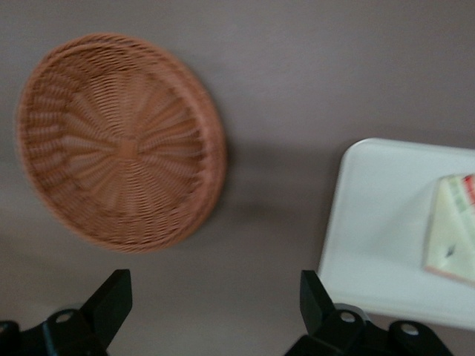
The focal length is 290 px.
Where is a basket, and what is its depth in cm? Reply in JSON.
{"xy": [119, 141], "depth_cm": 42.5}
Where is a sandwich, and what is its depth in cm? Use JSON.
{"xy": [453, 236], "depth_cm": 40.1}
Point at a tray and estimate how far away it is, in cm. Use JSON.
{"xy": [370, 244], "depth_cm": 42.8}
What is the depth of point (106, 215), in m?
0.447
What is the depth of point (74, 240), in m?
0.492
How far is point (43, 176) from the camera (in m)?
0.420
